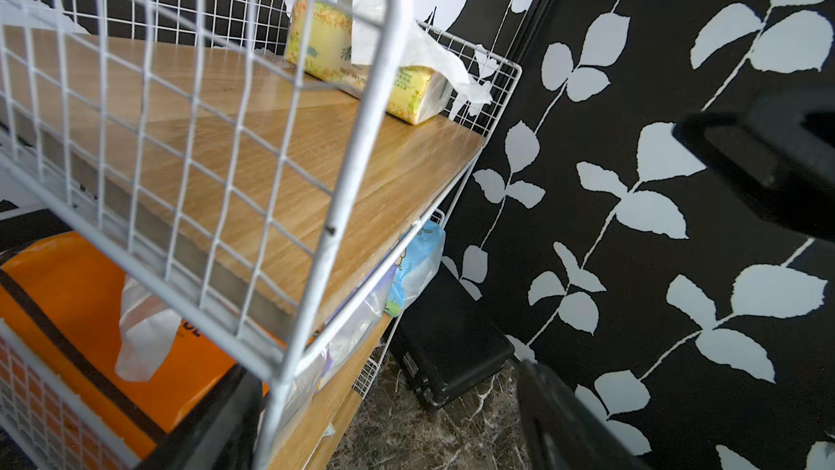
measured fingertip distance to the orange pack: 16.8 centimeters
